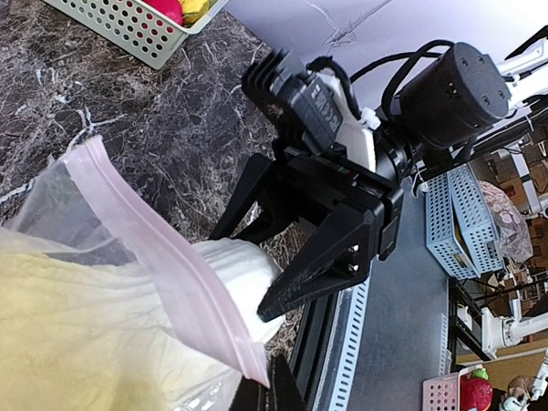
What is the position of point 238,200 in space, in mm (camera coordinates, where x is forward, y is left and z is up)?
(199, 23, 3)

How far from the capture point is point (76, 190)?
24.3cm

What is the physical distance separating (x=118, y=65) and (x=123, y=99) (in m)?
0.056

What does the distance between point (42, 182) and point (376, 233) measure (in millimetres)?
277

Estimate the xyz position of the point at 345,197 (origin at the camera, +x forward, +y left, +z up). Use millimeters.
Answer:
(170, -39, 4)

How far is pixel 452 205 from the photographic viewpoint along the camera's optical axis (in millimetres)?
703

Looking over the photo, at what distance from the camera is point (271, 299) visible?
15.8 cm

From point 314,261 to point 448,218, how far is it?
67.3cm

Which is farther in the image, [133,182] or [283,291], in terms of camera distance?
[133,182]

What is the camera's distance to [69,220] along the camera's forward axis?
0.237m

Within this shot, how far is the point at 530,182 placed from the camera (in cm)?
60.7

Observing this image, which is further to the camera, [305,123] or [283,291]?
[283,291]

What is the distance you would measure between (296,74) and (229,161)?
27.4 centimetres

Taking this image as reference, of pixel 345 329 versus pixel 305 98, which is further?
pixel 345 329

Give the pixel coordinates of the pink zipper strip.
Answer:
[159,255]

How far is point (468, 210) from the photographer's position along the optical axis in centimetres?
65.6

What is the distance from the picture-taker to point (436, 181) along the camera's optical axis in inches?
31.11

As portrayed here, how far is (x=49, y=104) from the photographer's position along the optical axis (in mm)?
253
